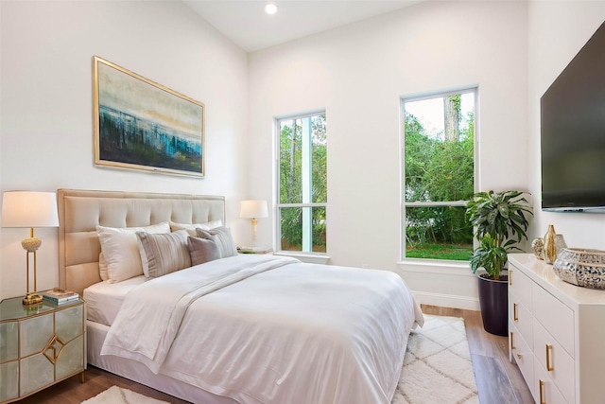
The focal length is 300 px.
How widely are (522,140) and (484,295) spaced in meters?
1.66

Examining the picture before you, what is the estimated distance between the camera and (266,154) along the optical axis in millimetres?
4508

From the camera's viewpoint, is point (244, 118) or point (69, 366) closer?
point (69, 366)

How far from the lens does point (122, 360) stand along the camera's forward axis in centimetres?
201

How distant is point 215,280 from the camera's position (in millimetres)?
2105

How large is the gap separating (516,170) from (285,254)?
2988 millimetres

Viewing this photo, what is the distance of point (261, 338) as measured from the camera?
4.96 ft

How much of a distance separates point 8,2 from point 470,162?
14.1 ft

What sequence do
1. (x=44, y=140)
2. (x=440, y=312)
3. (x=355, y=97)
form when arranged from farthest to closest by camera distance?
(x=355, y=97) → (x=440, y=312) → (x=44, y=140)

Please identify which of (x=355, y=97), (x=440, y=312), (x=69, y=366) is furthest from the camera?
(x=355, y=97)

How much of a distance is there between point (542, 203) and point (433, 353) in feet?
4.73

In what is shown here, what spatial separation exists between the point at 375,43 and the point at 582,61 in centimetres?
257

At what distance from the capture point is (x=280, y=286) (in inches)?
80.4

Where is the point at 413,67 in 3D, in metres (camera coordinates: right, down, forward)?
(1.33, -1.60, 3.60)

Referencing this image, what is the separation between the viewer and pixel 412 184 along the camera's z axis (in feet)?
12.3

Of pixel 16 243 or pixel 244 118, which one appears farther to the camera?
pixel 244 118

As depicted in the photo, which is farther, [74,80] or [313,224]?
[313,224]

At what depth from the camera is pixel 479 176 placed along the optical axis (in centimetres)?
334

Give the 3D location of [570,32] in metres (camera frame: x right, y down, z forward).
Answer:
(1.81, -1.14, 2.03)

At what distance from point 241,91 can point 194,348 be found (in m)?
3.76

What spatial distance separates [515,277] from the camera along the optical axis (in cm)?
206

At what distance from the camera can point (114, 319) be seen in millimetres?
2031

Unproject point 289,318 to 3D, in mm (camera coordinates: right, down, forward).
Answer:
(-64, 584, 1517)
